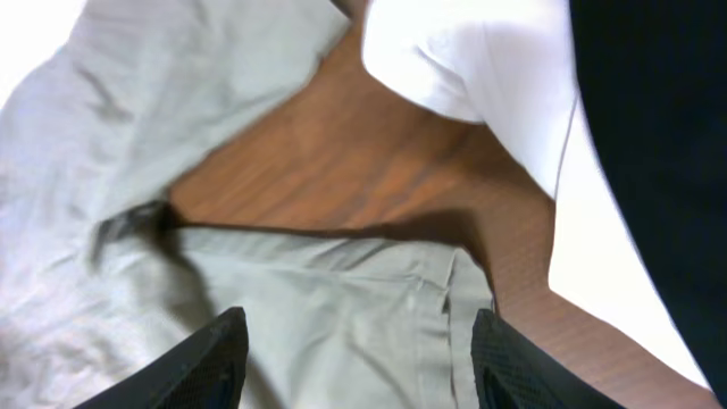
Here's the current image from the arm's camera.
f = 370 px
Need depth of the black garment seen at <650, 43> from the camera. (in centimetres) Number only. 13.9
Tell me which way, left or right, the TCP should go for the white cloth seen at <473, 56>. right
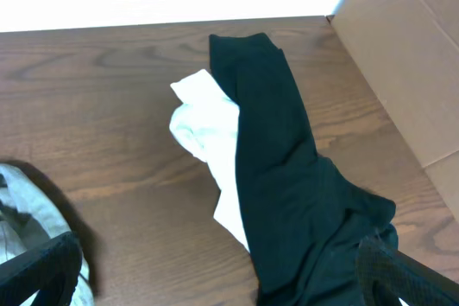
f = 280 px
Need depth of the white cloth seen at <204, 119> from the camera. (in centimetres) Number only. 47.3
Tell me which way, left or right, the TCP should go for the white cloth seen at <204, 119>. left
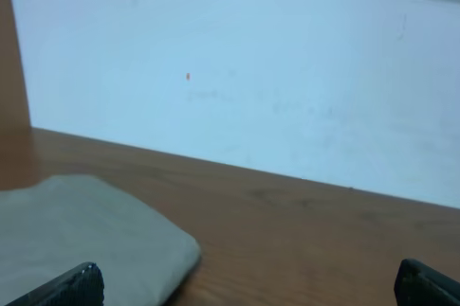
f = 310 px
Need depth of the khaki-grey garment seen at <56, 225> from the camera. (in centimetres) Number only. 30.7
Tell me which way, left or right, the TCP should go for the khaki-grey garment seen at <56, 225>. left
